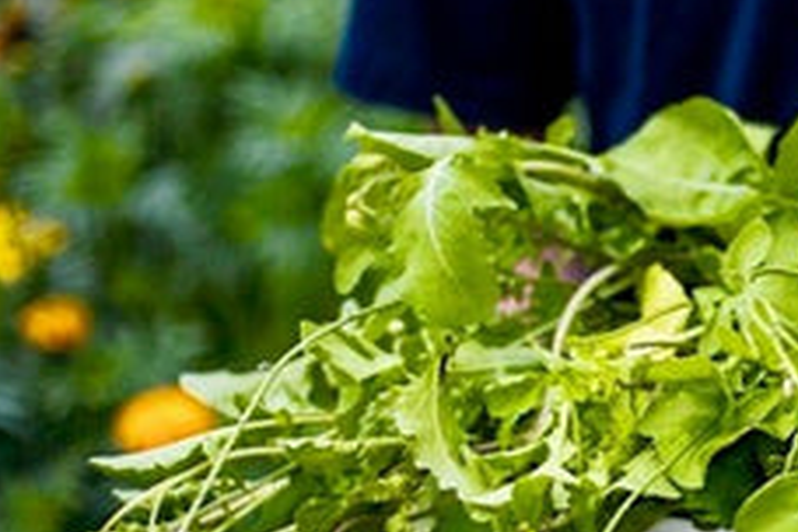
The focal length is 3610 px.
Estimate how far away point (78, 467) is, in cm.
235.9
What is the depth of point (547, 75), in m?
1.85
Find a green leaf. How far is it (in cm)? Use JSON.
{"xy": [691, 162], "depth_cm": 147.4}
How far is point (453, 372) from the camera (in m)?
1.38
